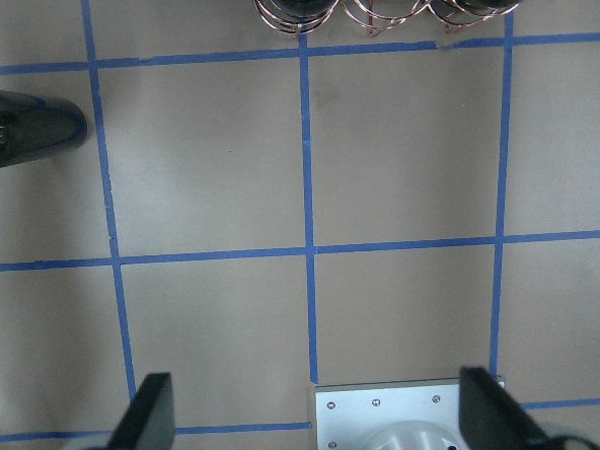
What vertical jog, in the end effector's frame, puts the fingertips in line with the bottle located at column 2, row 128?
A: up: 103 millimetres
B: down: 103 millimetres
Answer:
A
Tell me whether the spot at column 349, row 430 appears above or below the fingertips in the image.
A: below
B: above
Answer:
A
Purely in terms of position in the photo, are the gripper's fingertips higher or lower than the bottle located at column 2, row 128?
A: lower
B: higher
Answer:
A
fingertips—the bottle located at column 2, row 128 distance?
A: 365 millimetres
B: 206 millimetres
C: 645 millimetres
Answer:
A
